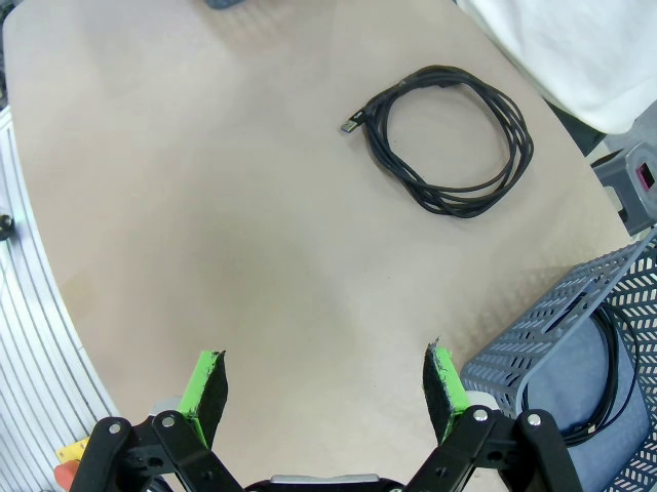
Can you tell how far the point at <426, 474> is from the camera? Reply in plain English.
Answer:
About 0.072 metres from the camera.
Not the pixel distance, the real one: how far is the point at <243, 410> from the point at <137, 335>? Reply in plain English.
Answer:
Looks like 0.124 metres.
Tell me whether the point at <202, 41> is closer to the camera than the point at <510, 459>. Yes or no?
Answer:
No
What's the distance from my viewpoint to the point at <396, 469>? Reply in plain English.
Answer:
Approximately 0.307 metres.
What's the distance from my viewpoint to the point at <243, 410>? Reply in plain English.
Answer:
0.311 metres from the camera.
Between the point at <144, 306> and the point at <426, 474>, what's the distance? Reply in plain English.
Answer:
About 0.319 metres, straight-line.
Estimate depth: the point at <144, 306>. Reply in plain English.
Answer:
That's 0.322 metres.
